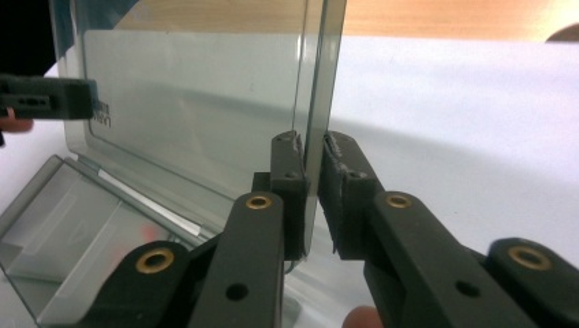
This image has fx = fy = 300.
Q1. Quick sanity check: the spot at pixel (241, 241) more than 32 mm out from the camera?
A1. yep

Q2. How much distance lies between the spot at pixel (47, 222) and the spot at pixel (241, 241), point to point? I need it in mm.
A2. around 182 mm

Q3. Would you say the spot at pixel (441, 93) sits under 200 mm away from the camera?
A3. yep

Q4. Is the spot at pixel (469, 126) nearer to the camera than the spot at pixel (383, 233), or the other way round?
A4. the spot at pixel (383, 233)

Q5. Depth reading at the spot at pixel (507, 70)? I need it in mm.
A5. around 154 mm

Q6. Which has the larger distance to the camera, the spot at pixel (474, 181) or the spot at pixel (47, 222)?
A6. the spot at pixel (47, 222)

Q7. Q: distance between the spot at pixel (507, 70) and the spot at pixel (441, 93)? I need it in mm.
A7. around 33 mm

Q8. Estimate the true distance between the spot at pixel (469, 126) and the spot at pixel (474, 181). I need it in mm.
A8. around 30 mm

